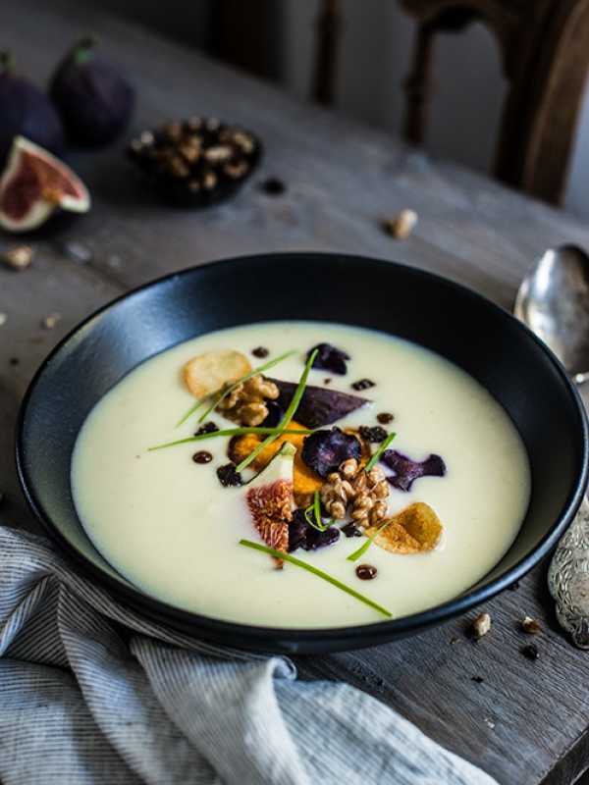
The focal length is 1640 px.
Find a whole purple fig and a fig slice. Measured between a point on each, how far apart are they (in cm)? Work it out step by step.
Whole purple fig: at (90, 96), depth ≈ 84.2 cm
Fig slice: at (273, 500), depth ≈ 59.7 cm
Offset across the image ≈ 21.4 cm
Depth offset = 84.2 - 59.7 = 24.5 cm
Straight-line distance = √(offset across the image² + depth offset²) = √(21.4² + 24.5²) = 32.5 cm
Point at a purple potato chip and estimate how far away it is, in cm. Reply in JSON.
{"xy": [317, 403], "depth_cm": 64.0}
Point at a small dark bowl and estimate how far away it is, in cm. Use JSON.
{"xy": [181, 184], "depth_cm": 79.5}
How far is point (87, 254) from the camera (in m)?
0.781
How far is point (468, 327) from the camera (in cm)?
67.4
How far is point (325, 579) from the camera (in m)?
0.570
